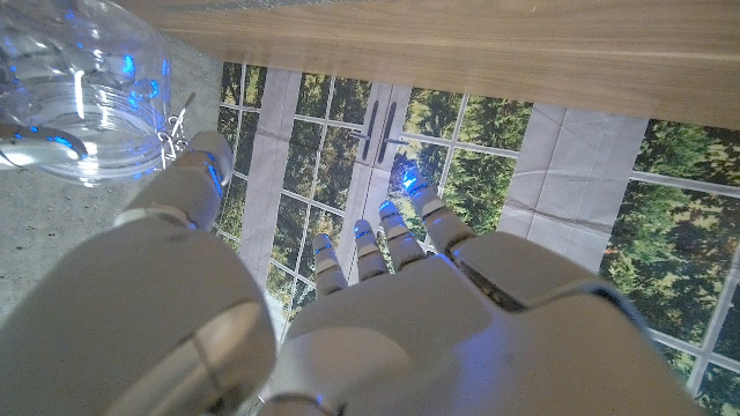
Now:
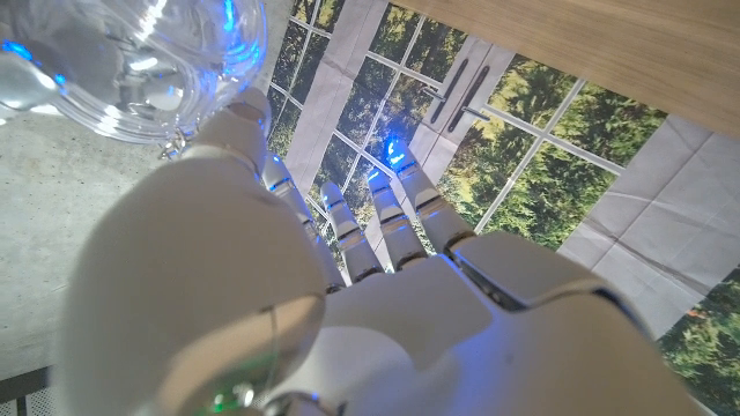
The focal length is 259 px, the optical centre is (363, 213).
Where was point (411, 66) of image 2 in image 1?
[334, 118]
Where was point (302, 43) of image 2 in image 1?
[235, 122]
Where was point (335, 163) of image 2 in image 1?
[290, 219]
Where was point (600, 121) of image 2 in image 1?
[490, 121]
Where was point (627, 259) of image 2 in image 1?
[547, 224]
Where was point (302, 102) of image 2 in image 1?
[246, 173]
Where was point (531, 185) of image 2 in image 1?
[457, 187]
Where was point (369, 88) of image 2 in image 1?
[303, 145]
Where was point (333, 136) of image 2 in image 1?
[282, 196]
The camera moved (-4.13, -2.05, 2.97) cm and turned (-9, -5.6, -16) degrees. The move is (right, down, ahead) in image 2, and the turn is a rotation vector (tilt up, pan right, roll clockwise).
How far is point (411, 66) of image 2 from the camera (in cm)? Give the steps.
Same point in image 1: (334, 118)
Lens distortion: small, but non-square pixels can throw off triangulation
Estimated depth ≈ 57.7 cm
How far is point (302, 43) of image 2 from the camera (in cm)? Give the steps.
Same point in image 1: (235, 122)
Lens distortion: small, but non-square pixels can throw off triangulation
Estimated depth ≈ 79.7 cm
